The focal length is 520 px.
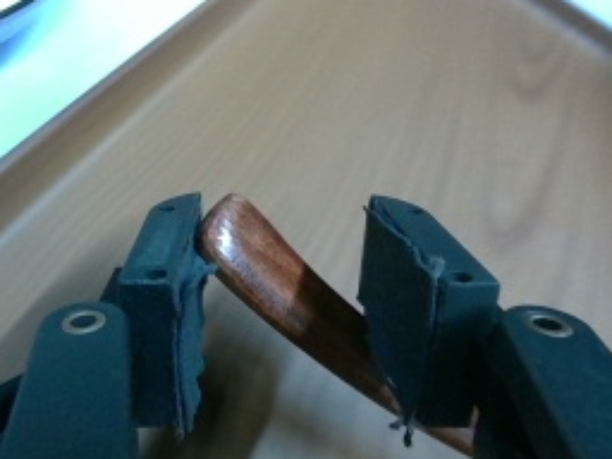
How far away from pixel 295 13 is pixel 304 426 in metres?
0.156

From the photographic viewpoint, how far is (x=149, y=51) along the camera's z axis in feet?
0.460

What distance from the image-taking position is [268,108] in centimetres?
16.4

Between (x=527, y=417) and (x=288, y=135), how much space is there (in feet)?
0.381

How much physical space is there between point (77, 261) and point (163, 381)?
1.97 inches

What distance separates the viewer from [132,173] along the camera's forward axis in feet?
0.414

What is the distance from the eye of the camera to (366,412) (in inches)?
4.76

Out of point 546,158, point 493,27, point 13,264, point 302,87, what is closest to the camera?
point 13,264

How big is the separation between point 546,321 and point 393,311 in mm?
21

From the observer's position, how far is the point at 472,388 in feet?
0.252

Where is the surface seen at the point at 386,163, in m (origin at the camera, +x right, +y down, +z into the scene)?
(0.025, -0.022, 0.175)

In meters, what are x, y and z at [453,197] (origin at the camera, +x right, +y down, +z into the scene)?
(0.048, -0.011, 0.181)

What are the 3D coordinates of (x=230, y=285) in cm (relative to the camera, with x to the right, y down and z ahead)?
(-1.2, 0.9, 8.3)

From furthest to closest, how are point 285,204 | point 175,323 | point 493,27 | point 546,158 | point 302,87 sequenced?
point 493,27, point 546,158, point 302,87, point 285,204, point 175,323

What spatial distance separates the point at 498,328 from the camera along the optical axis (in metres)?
0.071

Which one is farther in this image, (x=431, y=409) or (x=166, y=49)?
(x=166, y=49)

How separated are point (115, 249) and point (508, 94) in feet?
0.638

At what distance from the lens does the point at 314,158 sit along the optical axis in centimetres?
16.1

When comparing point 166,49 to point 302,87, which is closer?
point 166,49

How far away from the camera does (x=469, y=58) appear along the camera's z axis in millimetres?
245

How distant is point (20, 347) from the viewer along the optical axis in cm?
9.3

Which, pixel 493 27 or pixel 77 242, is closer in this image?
pixel 77 242

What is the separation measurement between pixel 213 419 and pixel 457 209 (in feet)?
0.363
